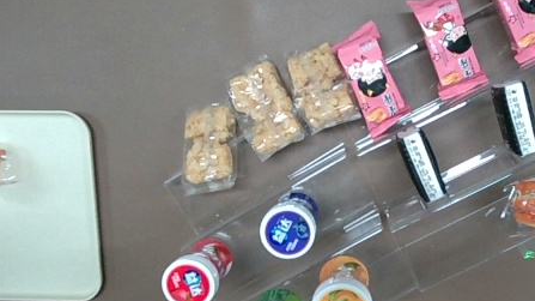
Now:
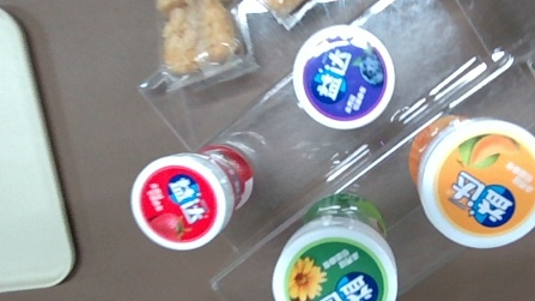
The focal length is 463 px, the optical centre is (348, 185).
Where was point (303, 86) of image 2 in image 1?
[264, 234]
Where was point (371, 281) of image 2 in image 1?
out of view
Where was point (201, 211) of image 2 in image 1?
[200, 290]
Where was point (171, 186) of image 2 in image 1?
[186, 275]
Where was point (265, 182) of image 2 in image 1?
[240, 252]
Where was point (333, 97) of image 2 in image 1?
[280, 242]
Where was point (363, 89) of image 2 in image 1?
[296, 240]
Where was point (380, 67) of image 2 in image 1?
[307, 230]
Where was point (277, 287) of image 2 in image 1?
out of view
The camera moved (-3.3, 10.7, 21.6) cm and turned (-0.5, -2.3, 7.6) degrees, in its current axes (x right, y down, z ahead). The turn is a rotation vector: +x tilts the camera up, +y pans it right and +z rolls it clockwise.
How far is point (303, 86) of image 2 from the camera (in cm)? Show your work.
Same point in image 1: (264, 234)
Lens distortion: small
Corrected for the turn = (264, 234) rotated by (0.5, 2.3, -7.6) degrees = (290, 239)
Parallax in y = 239 - 86 = 153 px
Pixels from centre = 239 - 185 = 54 px
Depth = (focal length · move down - pixels from centre · move ahead) / parallax = (463 · 10.7 - 54 · 21.6) / 153 = (4954.1 - 1166.4) / 153 = 3787.7 / 153 = 24.8 cm
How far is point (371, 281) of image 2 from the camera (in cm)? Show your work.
Same point in image 1: out of view, so can't triangulate
Depth ≈ 20.2 cm
